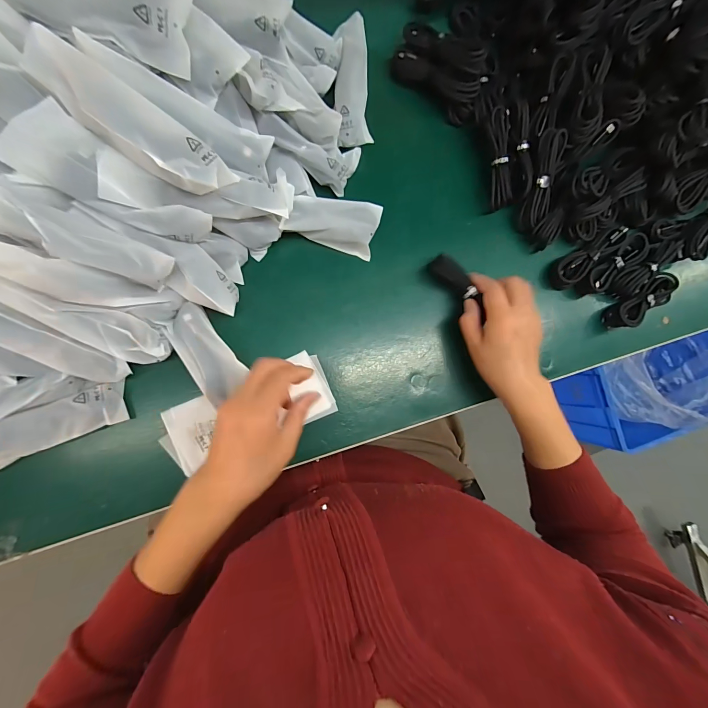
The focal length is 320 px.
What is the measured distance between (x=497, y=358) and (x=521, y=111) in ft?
0.98

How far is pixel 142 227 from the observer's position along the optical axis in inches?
11.23

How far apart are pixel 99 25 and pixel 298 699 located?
0.47 m

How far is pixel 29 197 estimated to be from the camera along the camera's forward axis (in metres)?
0.25

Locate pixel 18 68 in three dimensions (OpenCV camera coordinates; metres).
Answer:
(-0.248, -0.211, 0.235)

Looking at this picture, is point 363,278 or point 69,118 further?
point 363,278

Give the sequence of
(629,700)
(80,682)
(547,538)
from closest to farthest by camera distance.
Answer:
(629,700) < (80,682) < (547,538)

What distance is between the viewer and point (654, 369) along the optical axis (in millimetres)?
1322

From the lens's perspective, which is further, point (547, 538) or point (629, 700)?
point (547, 538)

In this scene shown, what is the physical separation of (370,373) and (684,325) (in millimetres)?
447

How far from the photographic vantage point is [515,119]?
1.267 feet

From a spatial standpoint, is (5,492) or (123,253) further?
(5,492)

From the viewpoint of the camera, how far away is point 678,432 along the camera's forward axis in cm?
107.0

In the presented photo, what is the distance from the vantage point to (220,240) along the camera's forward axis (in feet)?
1.08

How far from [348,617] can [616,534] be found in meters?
0.29

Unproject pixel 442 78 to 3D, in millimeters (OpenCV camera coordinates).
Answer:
(110, -340, 393)

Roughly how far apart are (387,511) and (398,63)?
50.8 centimetres

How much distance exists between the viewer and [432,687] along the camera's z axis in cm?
15.4

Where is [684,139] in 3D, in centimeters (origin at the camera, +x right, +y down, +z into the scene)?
(38.3, -24.9, 37.0)

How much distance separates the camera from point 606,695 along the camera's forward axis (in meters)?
0.15

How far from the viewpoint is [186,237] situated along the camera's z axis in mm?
305

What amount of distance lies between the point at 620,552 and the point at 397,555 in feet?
0.83

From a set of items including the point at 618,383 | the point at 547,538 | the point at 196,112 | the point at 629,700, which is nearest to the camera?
the point at 629,700
